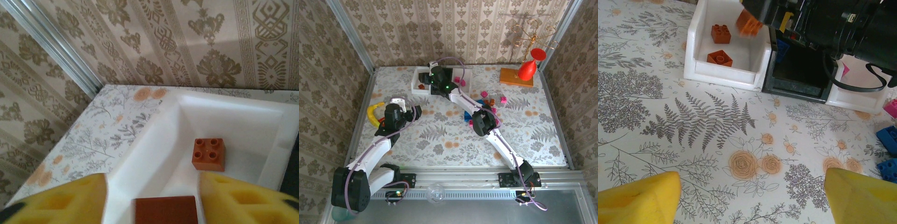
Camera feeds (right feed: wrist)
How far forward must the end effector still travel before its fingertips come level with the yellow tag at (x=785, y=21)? 0.154 metres
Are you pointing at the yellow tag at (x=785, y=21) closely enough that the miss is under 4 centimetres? no
